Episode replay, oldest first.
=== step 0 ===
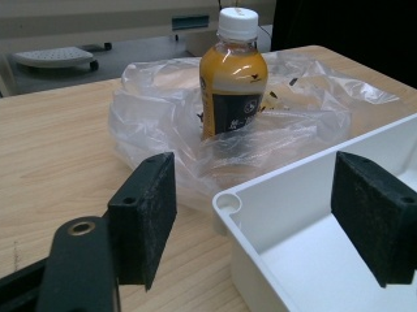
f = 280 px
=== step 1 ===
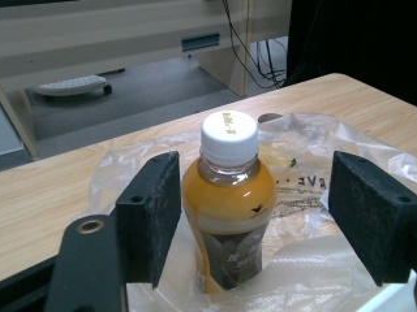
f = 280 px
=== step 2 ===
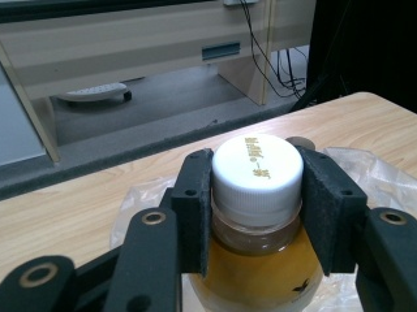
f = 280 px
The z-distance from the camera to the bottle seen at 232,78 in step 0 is 219 mm.
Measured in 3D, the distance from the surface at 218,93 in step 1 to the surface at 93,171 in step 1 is 1498 mm.
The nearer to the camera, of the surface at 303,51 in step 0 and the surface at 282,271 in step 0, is the surface at 282,271 in step 0.
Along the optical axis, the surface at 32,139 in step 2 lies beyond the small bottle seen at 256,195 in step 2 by 1216 mm.
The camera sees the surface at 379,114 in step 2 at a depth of 489 mm.
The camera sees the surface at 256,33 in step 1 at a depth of 1545 mm.
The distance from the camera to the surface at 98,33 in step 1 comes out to 1214 mm.
